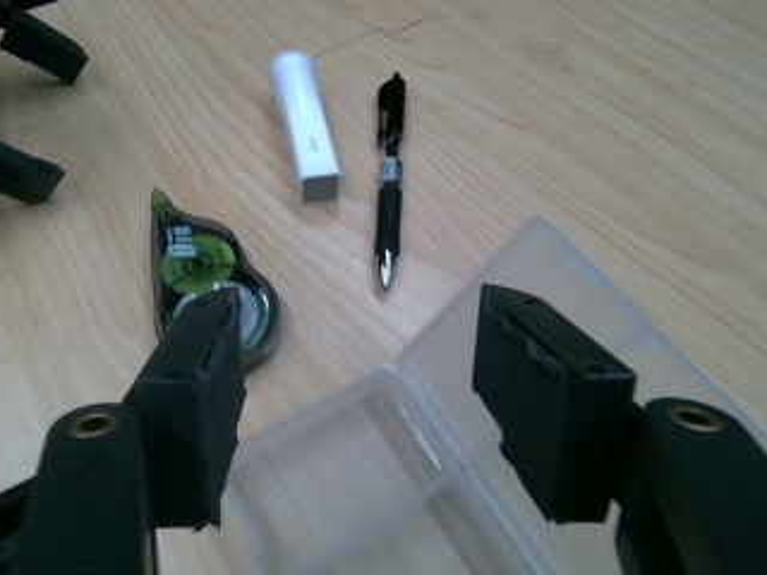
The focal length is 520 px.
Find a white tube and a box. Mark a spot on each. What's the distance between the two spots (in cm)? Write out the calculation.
White tube: pixel (307, 118), depth ≈ 25.6 cm
Box: pixel (432, 477), depth ≈ 18.5 cm
Difference in the image plane ≈ 15.7 cm
Depth difference = 25.6 − 18.5 = 7.1 cm
Distance = √(difference in the image plane² + depth difference²) = √(15.7² + 7.1²) = 17.2 cm
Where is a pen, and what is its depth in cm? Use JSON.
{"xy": [389, 180], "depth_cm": 24.9}
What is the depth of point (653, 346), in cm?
21.1
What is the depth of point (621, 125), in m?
0.286
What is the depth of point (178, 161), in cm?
26.9
